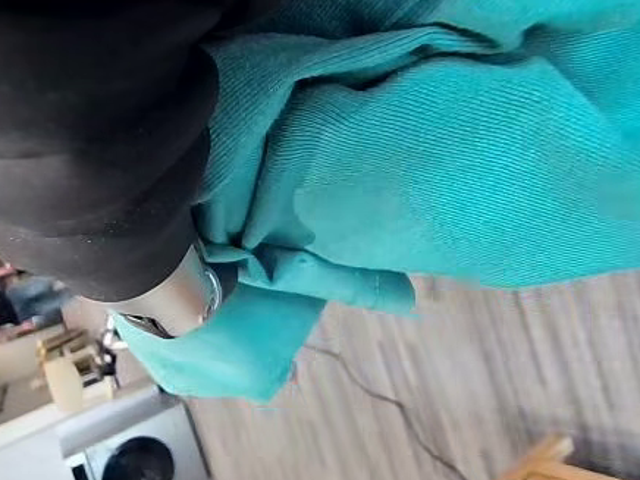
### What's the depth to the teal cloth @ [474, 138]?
Roughly 8.5 cm

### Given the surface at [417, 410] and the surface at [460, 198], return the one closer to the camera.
The surface at [460, 198]

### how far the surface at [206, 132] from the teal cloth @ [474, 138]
Roughly 4.9 cm

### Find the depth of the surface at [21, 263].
Roughly 6.8 cm

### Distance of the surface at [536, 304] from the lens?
Roughly 79.9 cm

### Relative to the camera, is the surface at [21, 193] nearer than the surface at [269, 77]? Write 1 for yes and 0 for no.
1

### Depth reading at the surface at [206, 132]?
Roughly 7.0 cm

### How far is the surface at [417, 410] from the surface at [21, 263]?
Roughly 104.5 cm

